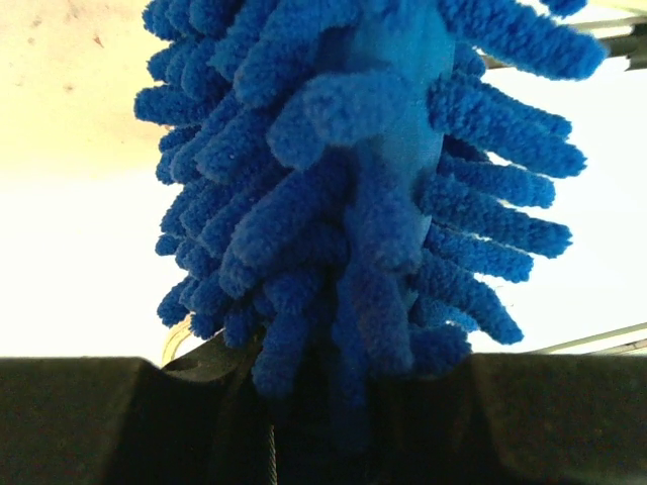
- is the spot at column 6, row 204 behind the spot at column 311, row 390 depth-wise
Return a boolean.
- true
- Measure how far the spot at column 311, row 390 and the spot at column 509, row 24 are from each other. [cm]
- roughly 7.4 cm
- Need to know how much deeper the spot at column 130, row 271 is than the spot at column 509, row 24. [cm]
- roughly 22.1 cm
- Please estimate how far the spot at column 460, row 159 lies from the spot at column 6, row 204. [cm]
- roughly 30.5 cm
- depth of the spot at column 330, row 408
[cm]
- roughly 7.8 cm
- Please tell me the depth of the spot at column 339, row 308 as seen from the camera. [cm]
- roughly 7.3 cm
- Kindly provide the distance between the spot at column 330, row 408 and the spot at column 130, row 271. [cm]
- roughly 24.9 cm
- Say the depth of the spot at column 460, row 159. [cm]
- roughly 8.0 cm
